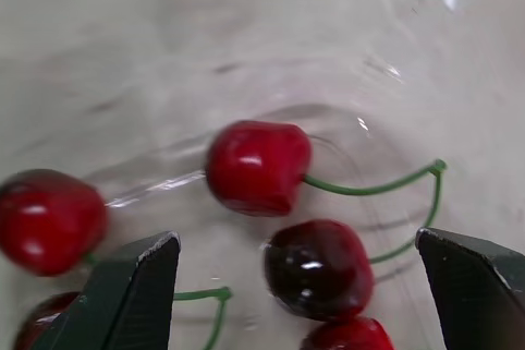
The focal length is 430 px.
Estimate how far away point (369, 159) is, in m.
0.143
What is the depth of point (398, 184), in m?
0.142
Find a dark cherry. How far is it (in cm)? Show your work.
Pixel: (319, 268)
Edge pixels: (266, 284), (368, 258)
Apparent size = √((368 - 266)² + (284 - 258)²) = 105 px
Physical size ≈ 3.0 cm
Distance = focal length · physical size / apparent size = 430 · 3.0 / 105 = 12.3 cm
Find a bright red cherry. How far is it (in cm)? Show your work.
Pixel: (258, 168)
Edge pixels: (206, 164), (306, 172)
Apparent size = √((306 - 206)² + (172 - 164)²) = 100 px
Physical size ≈ 3.1 cm
Distance = focal length · physical size / apparent size = 430 · 3.1 / 100 = 13.3 cm
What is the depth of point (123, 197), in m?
0.139
